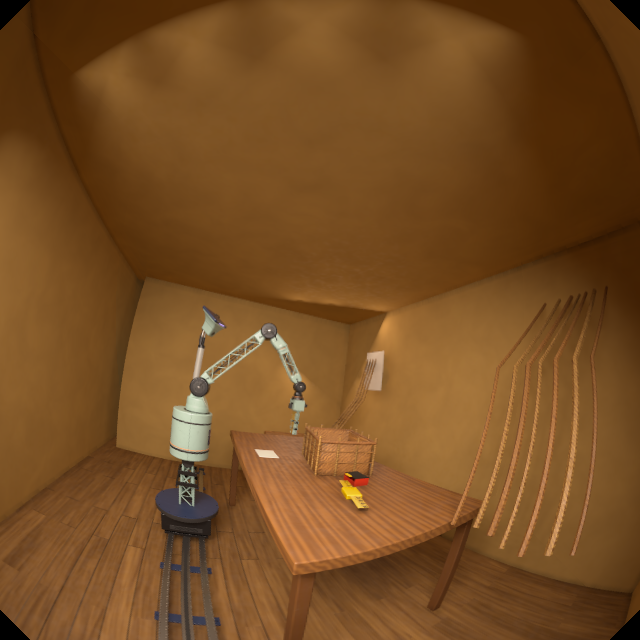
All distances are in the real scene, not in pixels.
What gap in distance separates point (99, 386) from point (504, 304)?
4209 mm

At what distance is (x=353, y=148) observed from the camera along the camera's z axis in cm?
100.9

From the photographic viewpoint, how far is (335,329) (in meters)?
4.008

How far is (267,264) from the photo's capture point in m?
2.348

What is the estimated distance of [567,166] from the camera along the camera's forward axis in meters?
0.680

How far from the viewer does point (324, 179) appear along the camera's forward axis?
1.239 m

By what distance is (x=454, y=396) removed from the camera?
202.4 cm

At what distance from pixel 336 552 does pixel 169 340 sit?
3166mm

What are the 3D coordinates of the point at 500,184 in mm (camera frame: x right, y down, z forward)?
(926, -695, 981)

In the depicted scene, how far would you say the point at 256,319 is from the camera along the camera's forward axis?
353.1 cm

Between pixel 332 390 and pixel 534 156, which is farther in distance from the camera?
pixel 332 390

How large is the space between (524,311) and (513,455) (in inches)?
50.33

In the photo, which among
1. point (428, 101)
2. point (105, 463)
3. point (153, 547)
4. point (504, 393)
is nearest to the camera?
point (428, 101)

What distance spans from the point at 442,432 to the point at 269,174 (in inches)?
94.71

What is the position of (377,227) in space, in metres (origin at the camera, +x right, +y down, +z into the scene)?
(0.375, -0.604, 1.597)

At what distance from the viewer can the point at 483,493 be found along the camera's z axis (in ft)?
4.675

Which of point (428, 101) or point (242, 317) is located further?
point (242, 317)

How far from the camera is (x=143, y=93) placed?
0.642m

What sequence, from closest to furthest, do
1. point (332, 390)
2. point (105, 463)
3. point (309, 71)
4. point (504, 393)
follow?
point (309, 71) → point (504, 393) → point (105, 463) → point (332, 390)

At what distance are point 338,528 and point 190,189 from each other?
75.48 inches

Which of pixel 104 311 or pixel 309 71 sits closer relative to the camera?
pixel 309 71

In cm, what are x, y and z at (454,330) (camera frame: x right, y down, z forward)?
(125.4, 9.8, 220.4)

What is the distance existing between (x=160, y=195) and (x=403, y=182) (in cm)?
153.6
